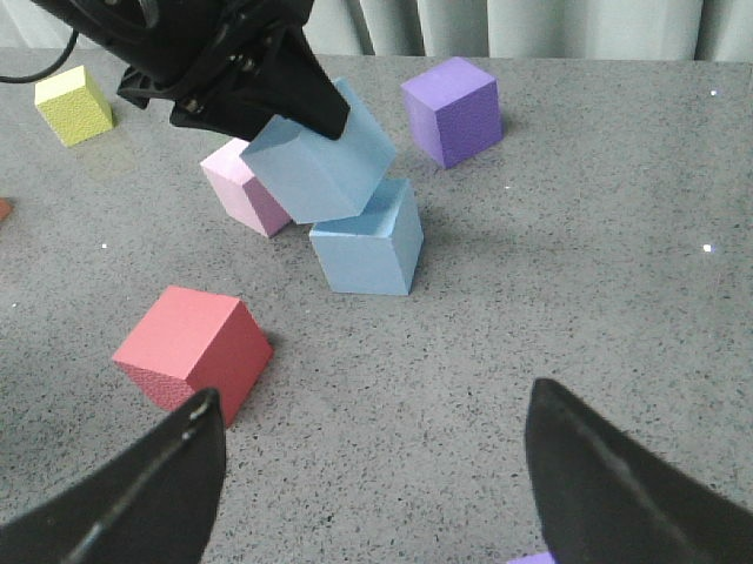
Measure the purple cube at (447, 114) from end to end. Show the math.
Real size ≈ 8.7 cm
Edges: (411, 133), (498, 88)
Size in pixels = √((498 − 411)² + (133 − 88)²) = 98 px
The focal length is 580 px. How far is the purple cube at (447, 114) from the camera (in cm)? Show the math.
Distance from the camera = focal length × real size / size in pixels = 580 × 8.7 / 98 = 51.5 cm
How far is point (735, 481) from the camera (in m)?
0.286
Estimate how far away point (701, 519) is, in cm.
6.8
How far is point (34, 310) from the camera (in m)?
0.502
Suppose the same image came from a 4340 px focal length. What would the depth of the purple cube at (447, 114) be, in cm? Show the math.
Distance from the camera = focal length × real size / size in pixels = 4340 × 8.7 / 98 = 385.3 cm
